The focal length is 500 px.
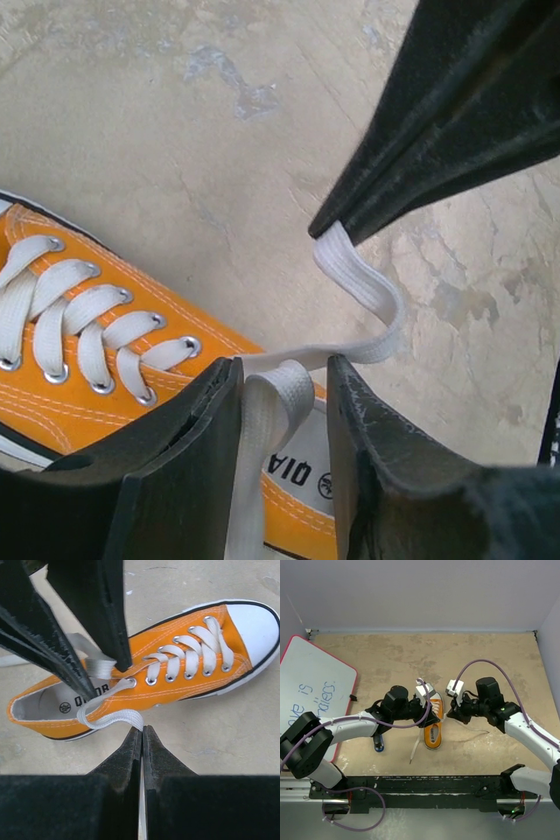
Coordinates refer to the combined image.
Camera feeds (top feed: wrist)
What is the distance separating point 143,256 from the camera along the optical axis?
251mm

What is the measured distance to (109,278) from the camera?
0.641ft

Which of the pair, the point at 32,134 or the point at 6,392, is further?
the point at 32,134

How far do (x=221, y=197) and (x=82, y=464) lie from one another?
215 millimetres

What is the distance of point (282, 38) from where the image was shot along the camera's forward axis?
322 mm

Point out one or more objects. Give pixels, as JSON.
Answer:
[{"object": "loose lace", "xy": [257, 466]}]

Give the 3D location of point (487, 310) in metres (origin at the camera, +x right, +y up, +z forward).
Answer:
(0.129, -0.018, 0.304)

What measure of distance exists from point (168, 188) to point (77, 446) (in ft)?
0.445

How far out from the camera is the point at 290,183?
0.949 feet

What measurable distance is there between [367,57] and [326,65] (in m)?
0.034

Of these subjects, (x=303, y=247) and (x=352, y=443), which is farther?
(x=303, y=247)

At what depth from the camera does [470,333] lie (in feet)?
0.966

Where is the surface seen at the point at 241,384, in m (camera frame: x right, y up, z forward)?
(-0.010, -0.029, 0.141)

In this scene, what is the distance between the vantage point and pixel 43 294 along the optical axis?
18.5cm

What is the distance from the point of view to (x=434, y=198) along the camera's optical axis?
0.143 metres

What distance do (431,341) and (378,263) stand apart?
2.14 inches

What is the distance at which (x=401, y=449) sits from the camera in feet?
0.259

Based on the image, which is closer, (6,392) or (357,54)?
(6,392)
